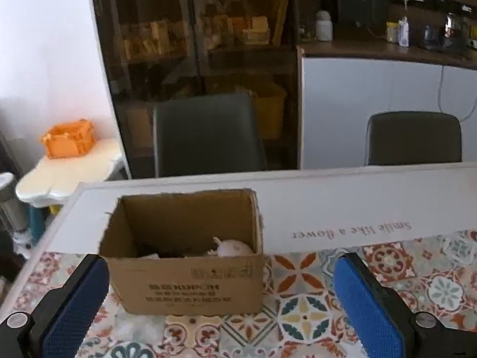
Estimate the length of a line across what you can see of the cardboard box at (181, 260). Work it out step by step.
Real size ≈ 20.3 cm
Opposite edges: (178, 193), (185, 314)
Size in pixels = sqrt((185 - 178)^2 + (314 - 193)^2) = 121 px
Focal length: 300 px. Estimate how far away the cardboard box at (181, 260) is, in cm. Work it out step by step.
Depth = focal length * real size / size in pixels = 300 * 20.3 / 121 = 50.3 cm
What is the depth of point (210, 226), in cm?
54.2
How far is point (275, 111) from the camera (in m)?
1.381
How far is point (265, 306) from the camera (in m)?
0.471
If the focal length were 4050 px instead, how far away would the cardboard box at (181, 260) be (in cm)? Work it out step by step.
Depth = focal length * real size / size in pixels = 4050 * 20.3 / 121 = 679.5 cm
